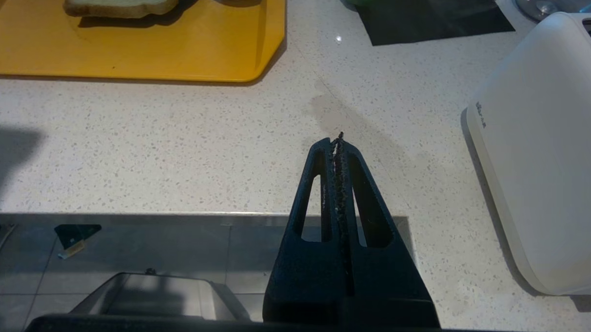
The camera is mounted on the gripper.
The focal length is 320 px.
viewer distance to point (451, 191): 36 cm
extra depth of point (245, 296) over point (495, 265): 77 cm
front-most of point (388, 154), point (108, 251): point (388, 154)
point (242, 168) distance to camera: 36 cm
sensor-to-point (73, 89) distance: 39 cm
distance from point (451, 191) to point (495, 265): 9 cm
